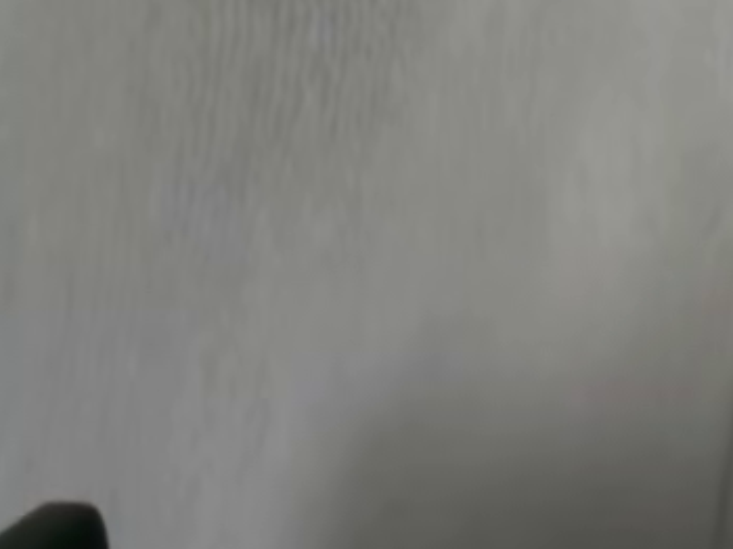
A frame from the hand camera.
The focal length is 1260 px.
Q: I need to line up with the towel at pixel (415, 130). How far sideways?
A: left: 2.1 cm
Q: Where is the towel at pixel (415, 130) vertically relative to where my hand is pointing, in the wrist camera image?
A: up: 2.7 cm
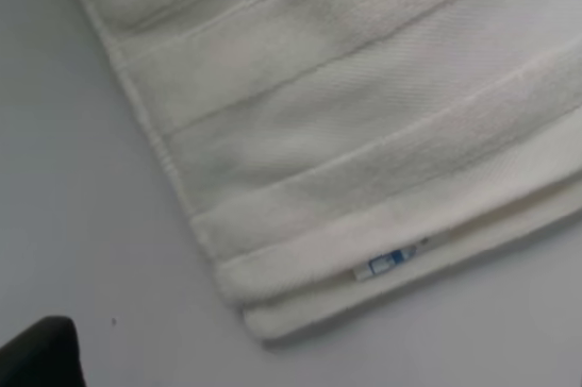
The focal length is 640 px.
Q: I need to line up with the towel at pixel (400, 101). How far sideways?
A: right: 2.5 cm
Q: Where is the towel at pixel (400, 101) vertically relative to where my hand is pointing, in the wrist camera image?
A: up: 1.4 cm
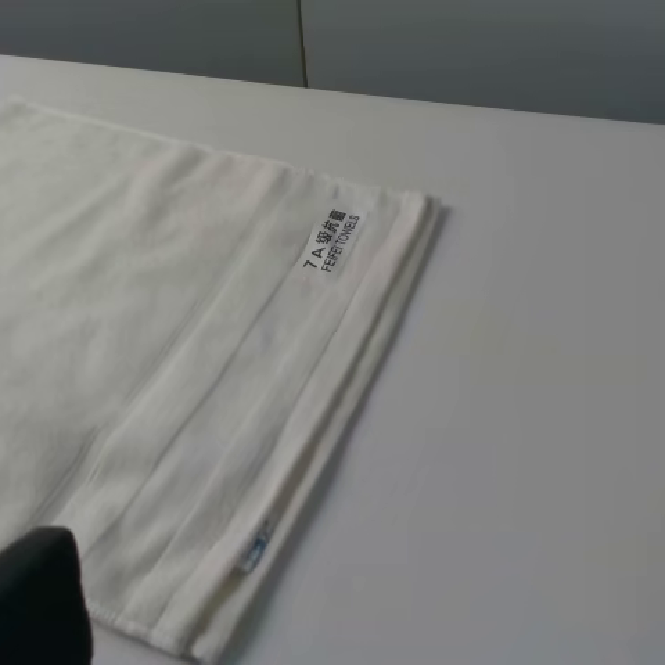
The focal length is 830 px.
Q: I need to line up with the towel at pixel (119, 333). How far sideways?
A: left: 15.7 cm
